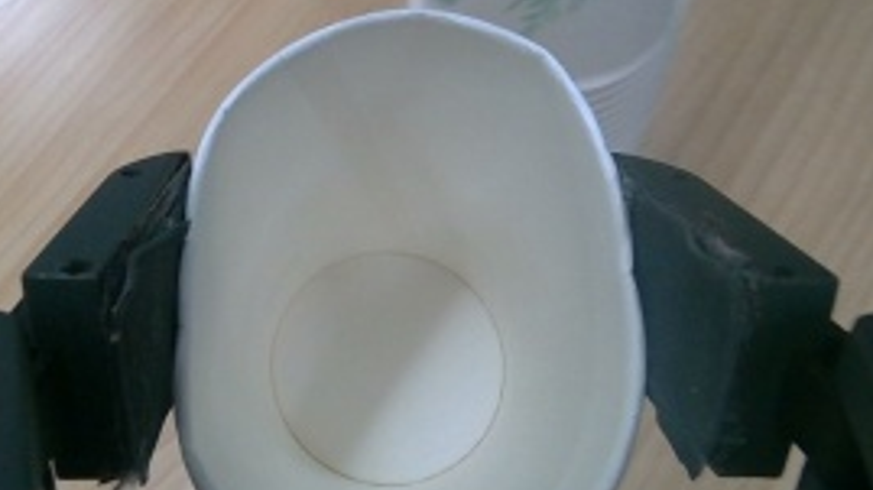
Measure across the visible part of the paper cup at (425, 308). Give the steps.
True size ≈ 6.0 cm
Endpoints: (183, 308), (634, 308)
Size in the image = 634 - 183 = 451 px
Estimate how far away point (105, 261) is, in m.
0.07
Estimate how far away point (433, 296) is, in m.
0.14
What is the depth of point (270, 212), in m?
0.12
